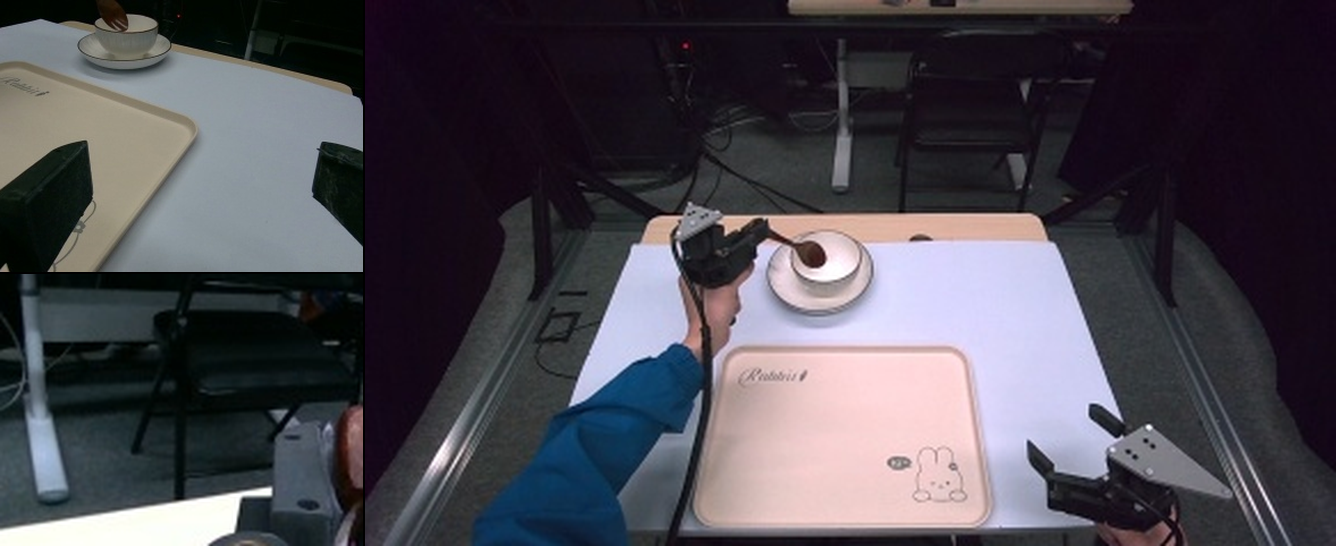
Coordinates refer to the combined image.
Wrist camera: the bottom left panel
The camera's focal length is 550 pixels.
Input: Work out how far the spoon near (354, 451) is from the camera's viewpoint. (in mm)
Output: 92 mm
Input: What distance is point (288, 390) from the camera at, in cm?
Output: 113.2 cm
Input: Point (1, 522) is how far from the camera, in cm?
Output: 134.0 cm
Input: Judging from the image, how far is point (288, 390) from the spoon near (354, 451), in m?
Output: 1.059 m
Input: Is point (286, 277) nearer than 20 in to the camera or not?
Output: No
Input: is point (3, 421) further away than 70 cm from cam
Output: Yes
